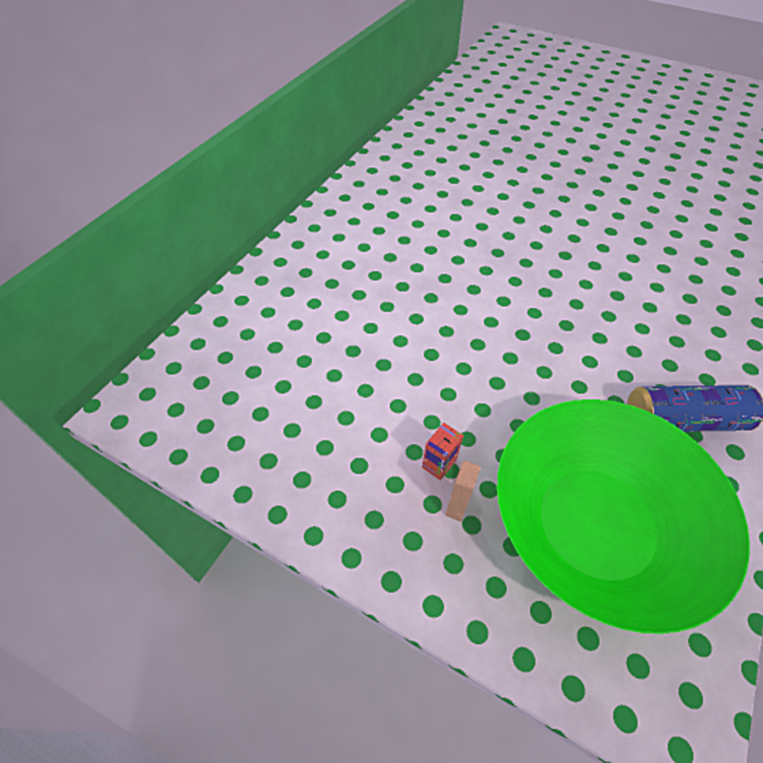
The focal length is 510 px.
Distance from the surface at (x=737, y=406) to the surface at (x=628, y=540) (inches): 7.8
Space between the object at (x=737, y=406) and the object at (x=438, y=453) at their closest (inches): 8.3
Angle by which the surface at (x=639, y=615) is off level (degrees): 46
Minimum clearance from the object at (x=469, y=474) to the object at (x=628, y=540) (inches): 0.8
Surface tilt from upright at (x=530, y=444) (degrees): 44
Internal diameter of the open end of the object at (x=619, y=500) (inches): 9.1
